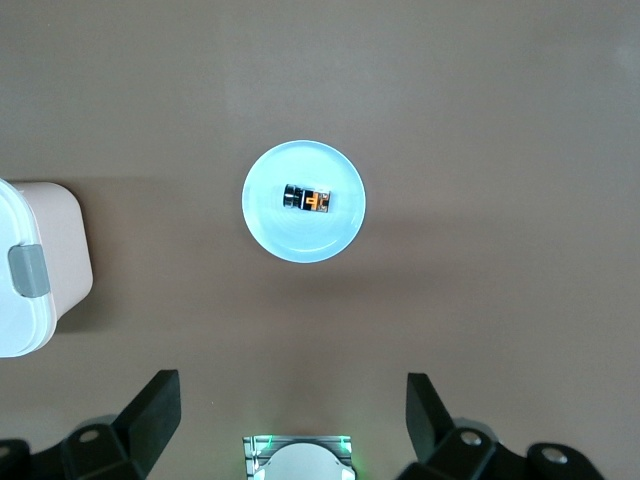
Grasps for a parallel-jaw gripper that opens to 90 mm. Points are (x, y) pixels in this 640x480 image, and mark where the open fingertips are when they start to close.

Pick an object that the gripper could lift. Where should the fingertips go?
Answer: [[299, 273], [302, 236]]

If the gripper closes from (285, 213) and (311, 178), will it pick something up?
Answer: Yes

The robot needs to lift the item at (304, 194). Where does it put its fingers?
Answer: [[304, 213], [309, 181]]

